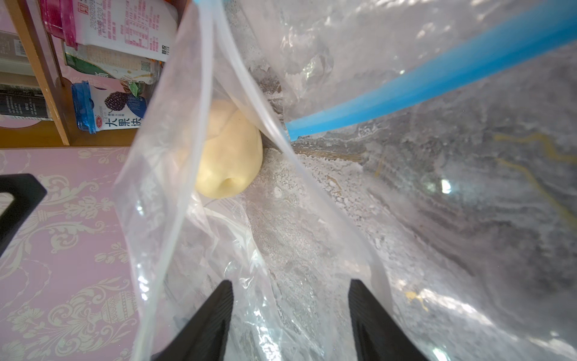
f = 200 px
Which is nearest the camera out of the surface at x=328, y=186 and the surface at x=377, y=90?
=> the surface at x=377, y=90
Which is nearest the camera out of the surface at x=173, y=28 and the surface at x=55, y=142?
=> the surface at x=173, y=28
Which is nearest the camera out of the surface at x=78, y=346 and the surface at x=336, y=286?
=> the surface at x=336, y=286
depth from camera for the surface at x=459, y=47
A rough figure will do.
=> 9 cm
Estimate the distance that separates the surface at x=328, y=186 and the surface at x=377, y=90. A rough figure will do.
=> 6 cm
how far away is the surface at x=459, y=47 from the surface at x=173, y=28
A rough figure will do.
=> 31 cm
